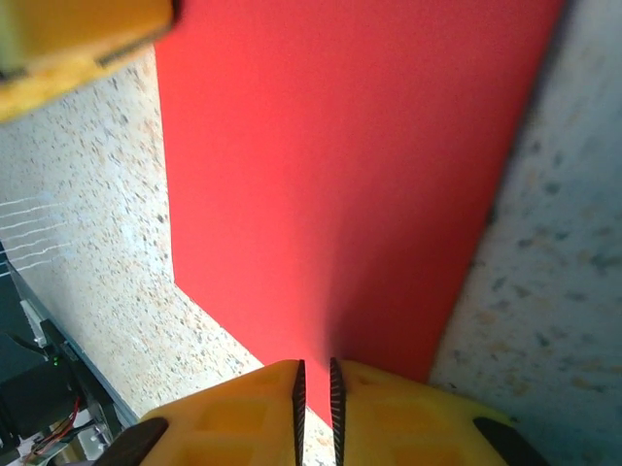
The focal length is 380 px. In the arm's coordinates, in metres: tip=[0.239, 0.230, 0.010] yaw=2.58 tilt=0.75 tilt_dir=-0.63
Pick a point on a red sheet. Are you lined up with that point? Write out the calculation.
Red sheet: at (340, 131)
Spot straight below the gripper: (332, 366)
Gap right in the image: about 0.002 m
Gap up in the image: about 0.058 m
Image right, in the arm's axes = (cos(yaw), sin(yaw)) = (cos(2.58), sin(2.58)) = (-0.846, 0.533)
Image up, in the arm's axes = (-sin(yaw), cos(yaw)) = (-0.533, -0.846)
Move = gap right * image right + gap up * image up = 0.002 * (-0.846, 0.533) + 0.058 * (-0.533, -0.846) = (-0.033, -0.048) m
Goal = tip + move = (0.239, 0.230) + (-0.033, -0.048) = (0.206, 0.182) m
Distance to move = sqrt((-0.033)^2 + (-0.048)^2) = 0.058 m
Lined up (within 0.02 m)? 0.058 >= 0.02, so no
